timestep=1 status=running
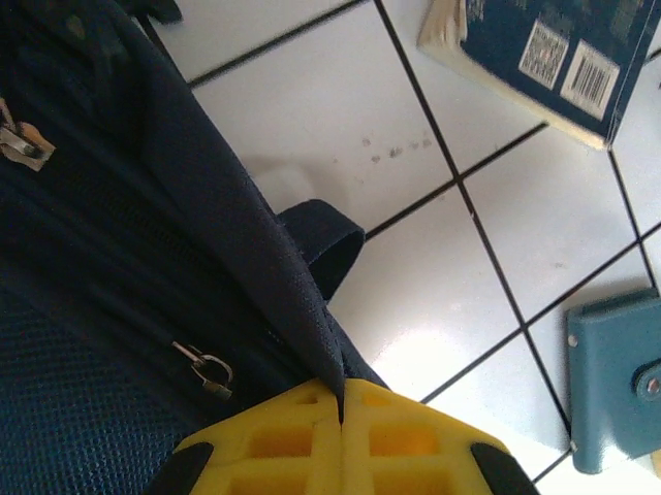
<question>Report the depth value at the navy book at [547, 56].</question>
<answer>21.0 cm</answer>
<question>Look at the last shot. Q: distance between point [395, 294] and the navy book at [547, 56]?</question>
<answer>14.7 cm</answer>
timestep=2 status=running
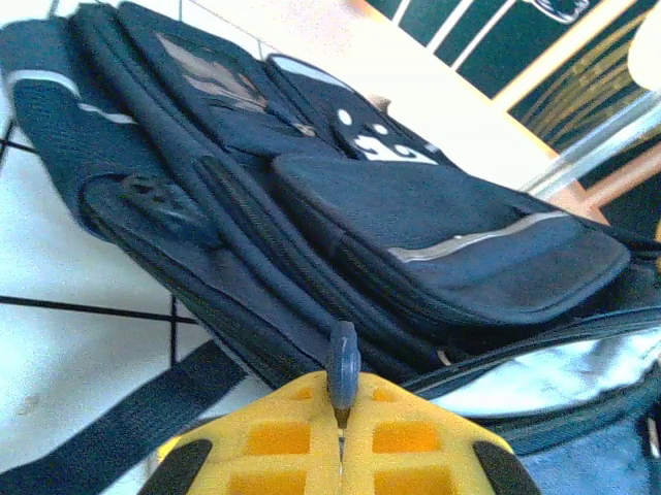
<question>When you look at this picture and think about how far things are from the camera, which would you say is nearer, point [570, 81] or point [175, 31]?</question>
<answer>point [175, 31]</answer>
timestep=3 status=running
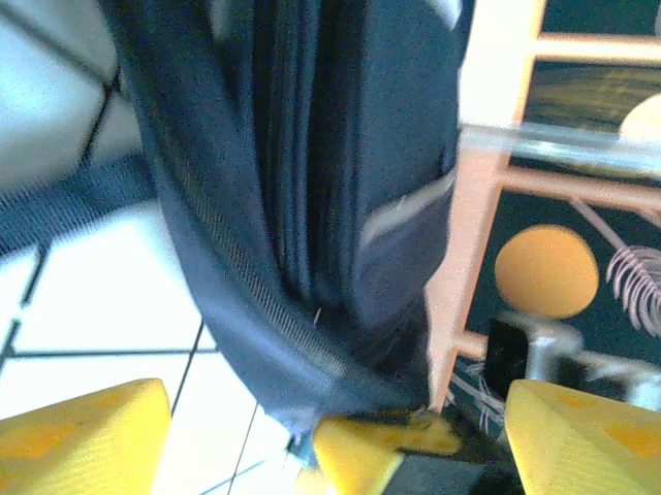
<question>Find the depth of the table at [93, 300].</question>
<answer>16.1 cm</answer>
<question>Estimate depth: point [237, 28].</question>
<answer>13.7 cm</answer>
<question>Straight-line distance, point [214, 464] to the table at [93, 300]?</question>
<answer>17.2 cm</answer>
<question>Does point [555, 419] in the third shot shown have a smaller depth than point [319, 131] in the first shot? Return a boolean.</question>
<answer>true</answer>
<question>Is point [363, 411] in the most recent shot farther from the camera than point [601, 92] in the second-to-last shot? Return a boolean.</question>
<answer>false</answer>
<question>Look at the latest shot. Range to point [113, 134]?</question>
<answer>15.1 cm</answer>
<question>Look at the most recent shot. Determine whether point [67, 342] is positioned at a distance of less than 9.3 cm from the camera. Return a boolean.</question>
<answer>false</answer>
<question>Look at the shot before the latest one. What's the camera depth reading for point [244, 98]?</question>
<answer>31.5 cm</answer>
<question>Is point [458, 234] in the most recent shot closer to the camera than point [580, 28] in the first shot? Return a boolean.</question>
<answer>false</answer>
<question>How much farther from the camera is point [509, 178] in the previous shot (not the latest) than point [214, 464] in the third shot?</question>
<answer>56.4 cm</answer>
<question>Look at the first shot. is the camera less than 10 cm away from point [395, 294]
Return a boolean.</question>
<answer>false</answer>
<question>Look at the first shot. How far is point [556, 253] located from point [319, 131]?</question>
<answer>15.9 cm</answer>
